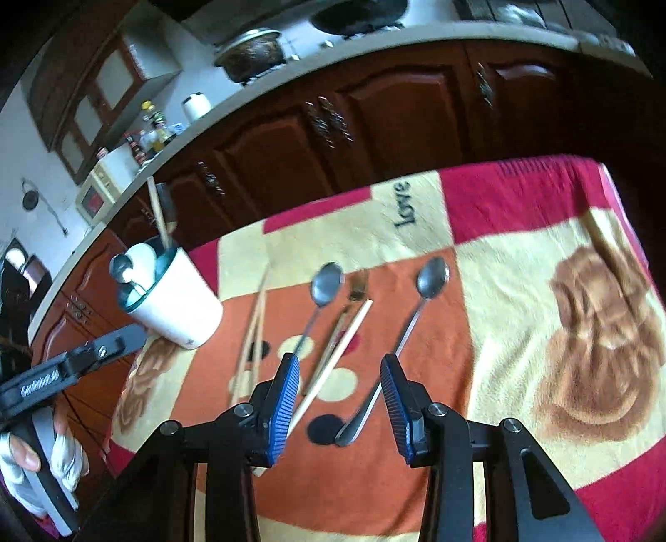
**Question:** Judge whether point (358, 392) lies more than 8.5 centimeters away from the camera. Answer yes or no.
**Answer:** yes

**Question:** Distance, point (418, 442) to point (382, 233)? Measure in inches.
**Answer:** approx 9.9 inches

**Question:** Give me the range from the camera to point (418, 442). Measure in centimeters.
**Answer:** Close to 6.7 centimeters.

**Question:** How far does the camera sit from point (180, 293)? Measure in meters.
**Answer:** Close to 0.275 meters.

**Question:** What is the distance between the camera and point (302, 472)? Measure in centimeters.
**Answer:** Depth: 17.1 centimeters.

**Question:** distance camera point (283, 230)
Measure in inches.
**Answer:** It's about 13.3 inches away.

